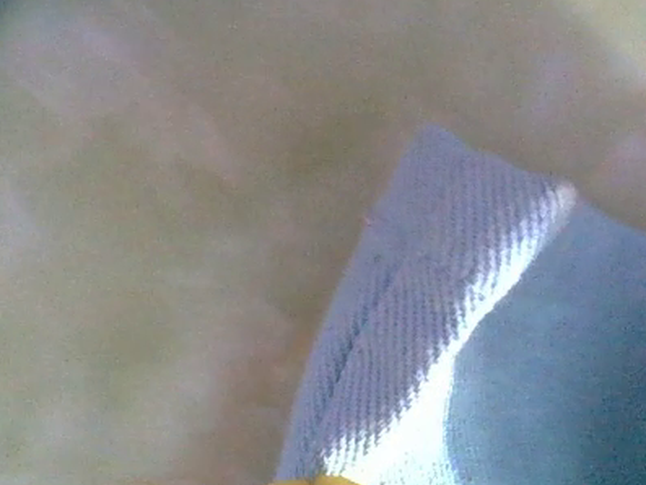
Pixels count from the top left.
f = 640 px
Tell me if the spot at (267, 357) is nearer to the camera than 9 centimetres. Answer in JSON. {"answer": false}
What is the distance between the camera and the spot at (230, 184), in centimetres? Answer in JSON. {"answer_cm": 14.2}
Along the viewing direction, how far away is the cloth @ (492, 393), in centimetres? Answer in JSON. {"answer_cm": 14.2}
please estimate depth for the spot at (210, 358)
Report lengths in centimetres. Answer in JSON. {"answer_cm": 14.7}
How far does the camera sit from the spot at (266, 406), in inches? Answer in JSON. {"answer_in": 5.8}
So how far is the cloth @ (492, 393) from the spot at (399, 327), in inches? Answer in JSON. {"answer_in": 1.4}
